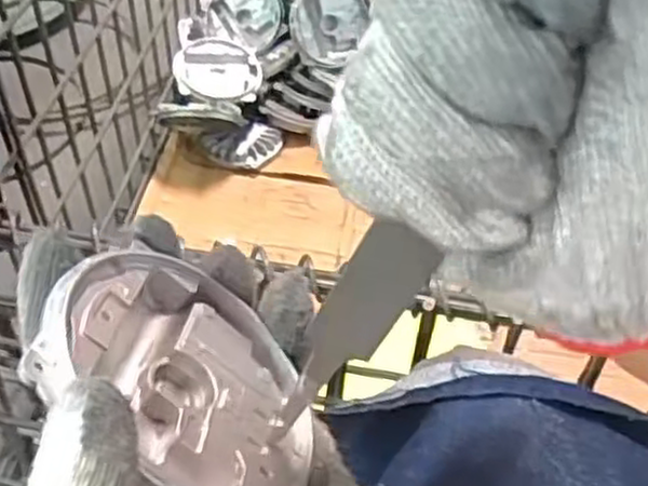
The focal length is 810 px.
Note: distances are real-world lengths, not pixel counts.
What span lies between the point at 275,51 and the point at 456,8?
93.6cm

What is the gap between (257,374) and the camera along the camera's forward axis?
1.018 ft

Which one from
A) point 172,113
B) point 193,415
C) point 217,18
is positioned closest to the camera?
point 193,415

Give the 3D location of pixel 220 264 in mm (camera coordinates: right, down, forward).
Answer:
(-41, 8, 320)

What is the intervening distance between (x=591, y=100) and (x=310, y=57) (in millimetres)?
899

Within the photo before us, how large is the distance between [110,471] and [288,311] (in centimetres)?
11.3

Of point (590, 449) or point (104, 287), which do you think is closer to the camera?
point (104, 287)

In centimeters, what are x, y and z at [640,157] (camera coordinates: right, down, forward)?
(7.1, -1.9, 19.1)

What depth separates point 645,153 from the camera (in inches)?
7.47

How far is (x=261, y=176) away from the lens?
1.032m

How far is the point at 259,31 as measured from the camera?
1.121m

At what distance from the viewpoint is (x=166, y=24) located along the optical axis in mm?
1058

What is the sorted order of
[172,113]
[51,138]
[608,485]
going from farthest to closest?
[172,113] → [51,138] → [608,485]

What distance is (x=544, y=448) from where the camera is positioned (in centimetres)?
39.7

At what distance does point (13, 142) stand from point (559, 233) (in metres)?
0.584

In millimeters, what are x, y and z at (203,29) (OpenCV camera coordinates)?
(-169, -298, 1132)

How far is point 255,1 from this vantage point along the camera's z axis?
1.128 meters

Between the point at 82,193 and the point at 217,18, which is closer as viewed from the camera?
the point at 82,193

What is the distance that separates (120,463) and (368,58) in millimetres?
123

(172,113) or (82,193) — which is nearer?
(82,193)

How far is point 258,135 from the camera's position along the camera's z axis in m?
1.043

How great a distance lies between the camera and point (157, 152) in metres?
1.072

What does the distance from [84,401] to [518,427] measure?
24.7 cm
